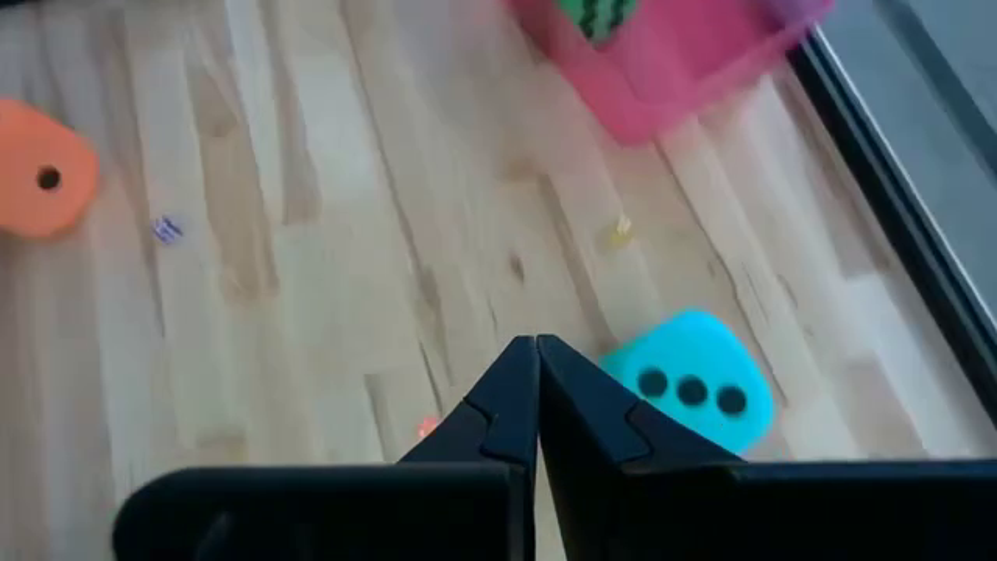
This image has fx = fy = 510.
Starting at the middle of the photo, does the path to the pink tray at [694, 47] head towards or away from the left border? Away from
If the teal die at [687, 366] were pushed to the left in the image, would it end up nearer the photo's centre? Yes
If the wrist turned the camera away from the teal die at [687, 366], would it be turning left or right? Left
